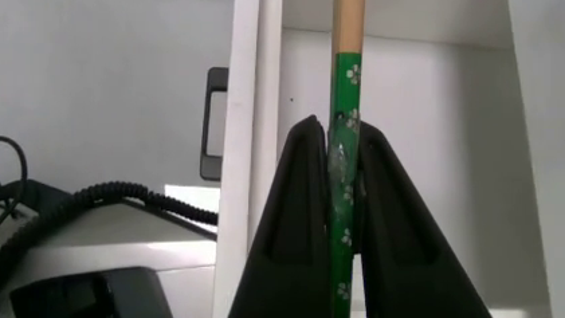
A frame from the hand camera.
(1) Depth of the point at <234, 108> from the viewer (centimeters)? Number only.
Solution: 27.3
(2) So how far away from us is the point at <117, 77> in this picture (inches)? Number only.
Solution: 32.5
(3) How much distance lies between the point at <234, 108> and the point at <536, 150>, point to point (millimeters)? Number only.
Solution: 196
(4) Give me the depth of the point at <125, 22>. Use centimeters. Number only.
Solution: 85.4
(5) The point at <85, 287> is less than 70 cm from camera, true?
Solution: yes
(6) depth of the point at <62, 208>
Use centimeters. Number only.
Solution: 54.5
